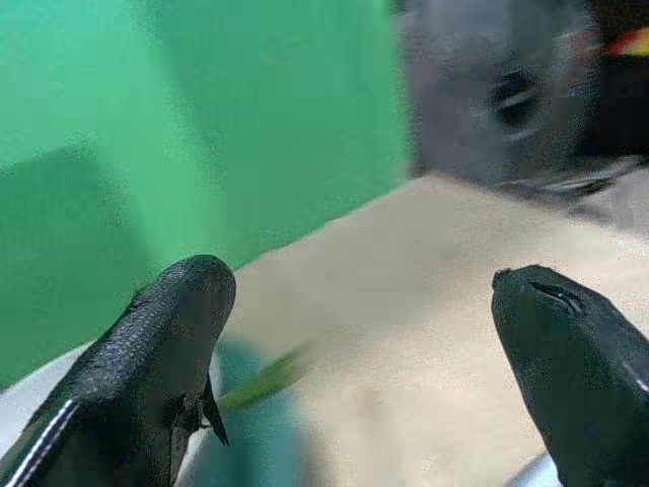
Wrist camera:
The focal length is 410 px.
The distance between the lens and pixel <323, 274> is 41 centimetres.
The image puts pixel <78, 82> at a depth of 33 centimetres.
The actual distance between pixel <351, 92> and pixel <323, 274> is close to 20 centimetres.
